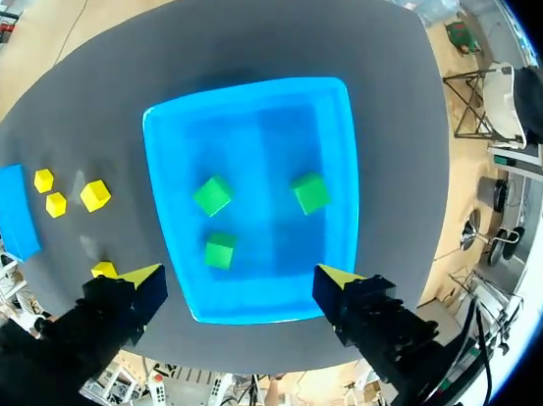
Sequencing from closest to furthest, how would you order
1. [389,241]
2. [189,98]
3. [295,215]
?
[189,98] < [295,215] < [389,241]

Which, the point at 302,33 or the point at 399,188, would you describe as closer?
the point at 302,33

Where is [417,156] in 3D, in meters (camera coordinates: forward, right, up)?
(0.226, 0.201, 0.060)

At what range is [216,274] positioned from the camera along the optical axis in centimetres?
25.6

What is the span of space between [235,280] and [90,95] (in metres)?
0.345

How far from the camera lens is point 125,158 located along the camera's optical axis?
214 millimetres

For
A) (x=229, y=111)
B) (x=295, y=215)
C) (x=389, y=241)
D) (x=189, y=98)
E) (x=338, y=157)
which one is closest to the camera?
(x=189, y=98)

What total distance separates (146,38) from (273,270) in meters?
0.353

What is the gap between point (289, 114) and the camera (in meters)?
0.203

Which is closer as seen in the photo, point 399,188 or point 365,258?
point 399,188

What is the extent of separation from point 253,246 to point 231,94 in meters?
0.173

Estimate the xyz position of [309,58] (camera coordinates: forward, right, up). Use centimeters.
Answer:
(19.1, 4.8, 16.2)

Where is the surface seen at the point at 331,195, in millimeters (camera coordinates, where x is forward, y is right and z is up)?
(208, 62, 7)

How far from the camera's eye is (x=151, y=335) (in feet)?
1.014

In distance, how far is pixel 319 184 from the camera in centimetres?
19.1

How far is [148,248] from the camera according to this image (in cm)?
25.0

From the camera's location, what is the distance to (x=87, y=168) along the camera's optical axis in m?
0.214

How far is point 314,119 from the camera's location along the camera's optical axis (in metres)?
0.205

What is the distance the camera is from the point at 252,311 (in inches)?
8.13

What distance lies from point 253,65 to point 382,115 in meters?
0.162

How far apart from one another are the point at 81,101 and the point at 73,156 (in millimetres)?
90

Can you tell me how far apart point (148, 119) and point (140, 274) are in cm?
12.6

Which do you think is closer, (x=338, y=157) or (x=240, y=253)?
(x=338, y=157)
